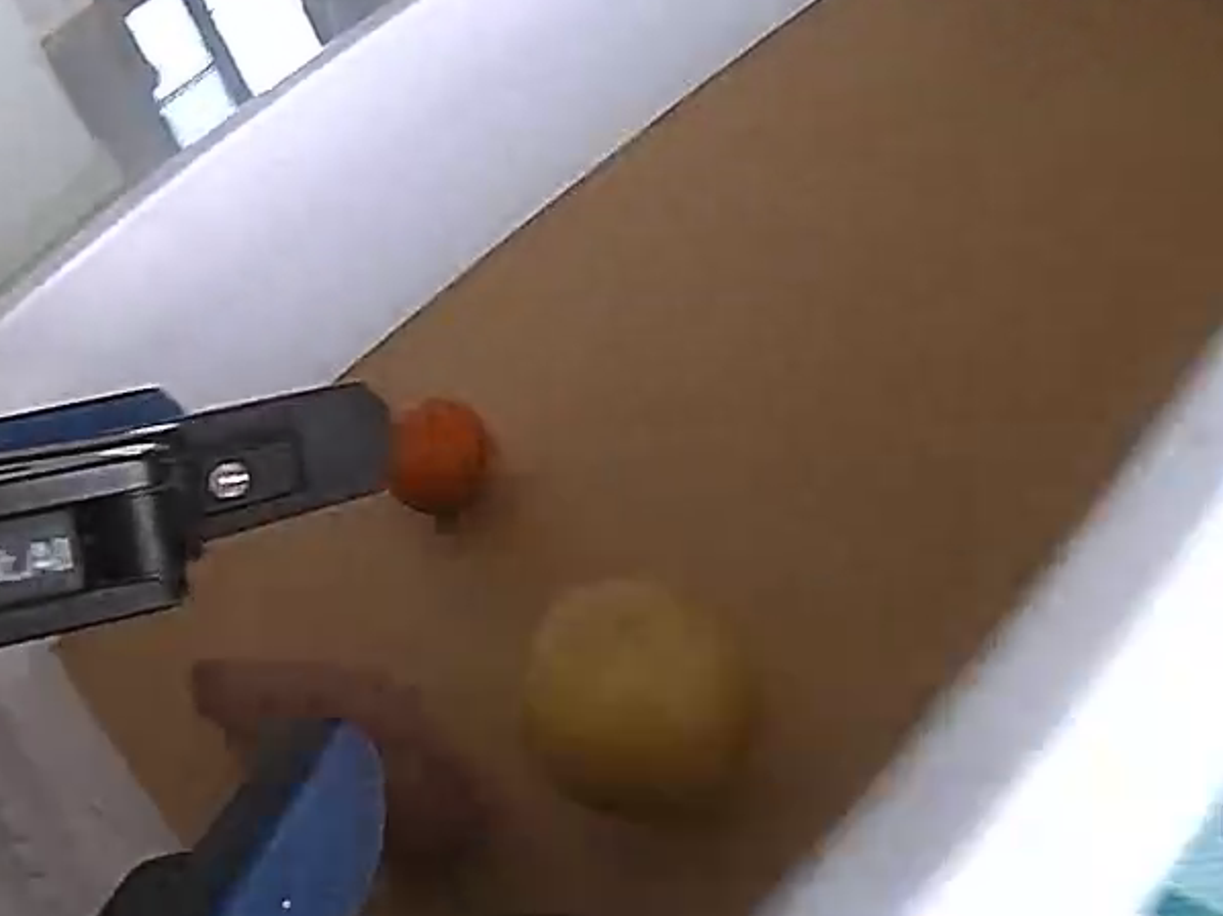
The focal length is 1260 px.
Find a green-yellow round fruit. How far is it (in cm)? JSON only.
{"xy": [639, 696], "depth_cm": 22.2}
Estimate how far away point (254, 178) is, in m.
0.348
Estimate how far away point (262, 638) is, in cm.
29.7
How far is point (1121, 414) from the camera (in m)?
0.282
